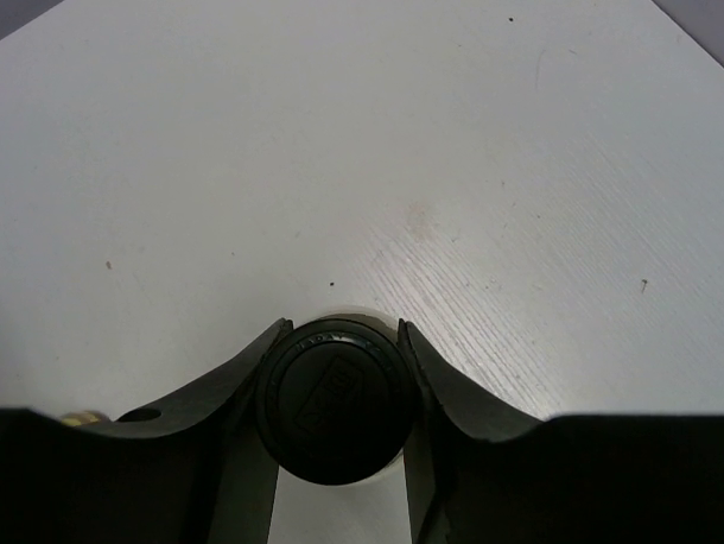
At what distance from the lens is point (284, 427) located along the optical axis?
0.09 metres

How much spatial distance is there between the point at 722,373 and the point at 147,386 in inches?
16.20

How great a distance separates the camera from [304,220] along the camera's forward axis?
1.197 feet

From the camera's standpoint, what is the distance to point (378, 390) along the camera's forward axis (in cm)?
9.3

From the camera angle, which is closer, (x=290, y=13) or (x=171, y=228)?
(x=171, y=228)

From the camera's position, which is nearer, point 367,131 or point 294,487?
point 294,487

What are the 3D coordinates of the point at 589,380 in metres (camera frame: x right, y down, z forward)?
(0.159, 0.076, 0.321)

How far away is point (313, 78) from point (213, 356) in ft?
0.79

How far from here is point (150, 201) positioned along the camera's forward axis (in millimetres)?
380

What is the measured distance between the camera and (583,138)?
1.183 ft

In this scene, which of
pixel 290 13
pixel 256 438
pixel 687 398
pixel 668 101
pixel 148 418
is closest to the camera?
pixel 148 418

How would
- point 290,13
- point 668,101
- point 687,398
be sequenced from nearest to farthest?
point 687,398, point 668,101, point 290,13

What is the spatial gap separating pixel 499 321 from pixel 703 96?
241mm

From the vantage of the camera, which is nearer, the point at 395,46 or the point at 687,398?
the point at 687,398

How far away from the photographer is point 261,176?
376 mm

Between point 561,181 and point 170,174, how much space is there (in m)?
0.31

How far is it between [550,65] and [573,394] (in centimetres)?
25.9

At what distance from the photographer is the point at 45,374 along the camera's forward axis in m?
0.35

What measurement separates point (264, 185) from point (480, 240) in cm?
17.5

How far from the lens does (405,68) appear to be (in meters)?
0.39

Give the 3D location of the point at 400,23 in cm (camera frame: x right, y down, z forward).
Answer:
(3.3, -21.2, 39.7)

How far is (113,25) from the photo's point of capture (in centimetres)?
42.3

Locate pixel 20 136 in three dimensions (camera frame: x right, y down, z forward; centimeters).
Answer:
(-29.7, -11.8, 40.5)
